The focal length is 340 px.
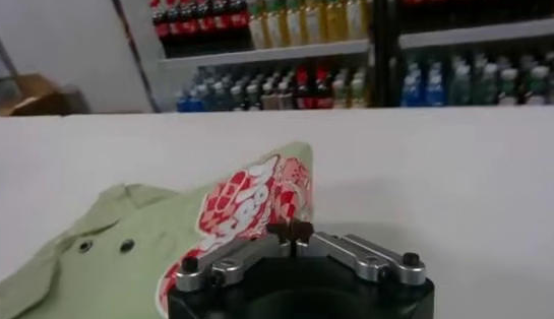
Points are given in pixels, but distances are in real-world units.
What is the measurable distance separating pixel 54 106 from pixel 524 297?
311.1 cm

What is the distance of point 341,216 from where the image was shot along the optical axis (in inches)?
13.40

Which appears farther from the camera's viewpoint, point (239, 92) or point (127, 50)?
point (127, 50)

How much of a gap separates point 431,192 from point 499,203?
0.196 feet

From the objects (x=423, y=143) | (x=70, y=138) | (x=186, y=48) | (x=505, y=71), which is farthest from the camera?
(x=186, y=48)

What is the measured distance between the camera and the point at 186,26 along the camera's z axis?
4.405 ft

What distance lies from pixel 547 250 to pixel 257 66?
4.726 ft

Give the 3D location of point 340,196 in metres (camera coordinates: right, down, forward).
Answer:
(0.068, 0.040, 0.366)

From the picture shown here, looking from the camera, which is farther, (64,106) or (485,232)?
(64,106)

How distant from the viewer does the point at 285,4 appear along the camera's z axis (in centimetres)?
121.3

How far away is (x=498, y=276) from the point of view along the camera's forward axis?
25.4 centimetres

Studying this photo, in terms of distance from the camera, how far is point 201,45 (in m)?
1.381

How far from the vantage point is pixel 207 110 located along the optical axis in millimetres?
1511

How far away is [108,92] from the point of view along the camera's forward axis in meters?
2.527

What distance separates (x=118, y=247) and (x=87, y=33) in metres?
2.415

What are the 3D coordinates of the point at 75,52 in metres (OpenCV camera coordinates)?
(-1.439, -0.766, 2.395)

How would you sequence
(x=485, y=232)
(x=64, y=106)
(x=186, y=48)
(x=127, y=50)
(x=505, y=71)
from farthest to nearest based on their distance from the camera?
(x=64, y=106) → (x=127, y=50) → (x=186, y=48) → (x=505, y=71) → (x=485, y=232)

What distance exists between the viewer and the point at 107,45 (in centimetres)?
228.5

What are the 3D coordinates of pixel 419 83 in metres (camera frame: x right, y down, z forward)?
(0.504, -0.268, 1.179)

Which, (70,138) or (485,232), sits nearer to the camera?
(485,232)

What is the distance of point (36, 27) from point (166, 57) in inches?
63.14

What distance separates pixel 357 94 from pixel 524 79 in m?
0.535

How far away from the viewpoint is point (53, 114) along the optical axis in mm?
2620
